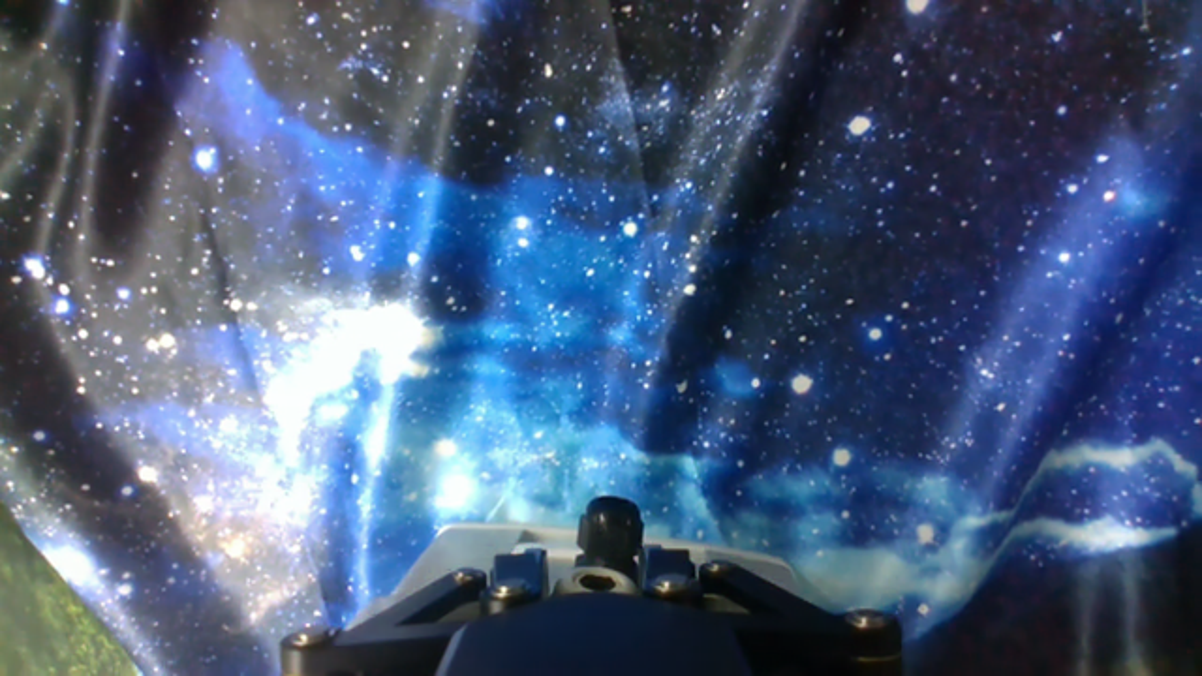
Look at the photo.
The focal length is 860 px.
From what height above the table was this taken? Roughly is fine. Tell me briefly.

The lens's height over the table is 15 inches.

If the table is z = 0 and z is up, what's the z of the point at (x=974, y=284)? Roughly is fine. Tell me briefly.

The point at (x=974, y=284) is 0 inches above the table.

